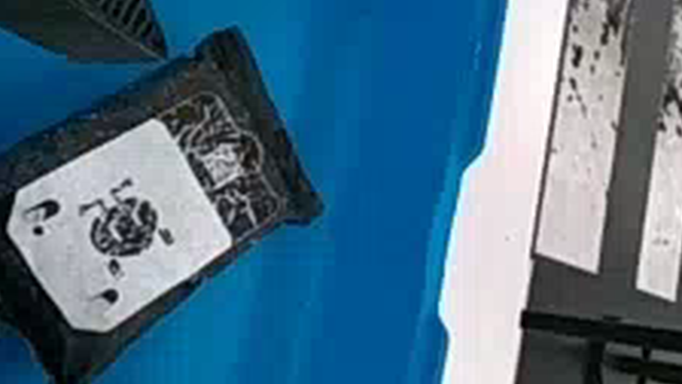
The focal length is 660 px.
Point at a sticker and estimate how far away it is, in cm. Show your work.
Location: (114, 230)
Edges: (36, 278), (196, 178)
Size in pixels = √((196 − 36)² + (278 − 178)²) = 189 px
True size ≈ 6.6 cm
Distance from the camera = focal length × true size / size in pixels = 660 × 6.6 / 189 = 23.0 cm
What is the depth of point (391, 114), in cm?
34.3
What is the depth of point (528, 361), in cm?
194.8
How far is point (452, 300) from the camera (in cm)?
43.7
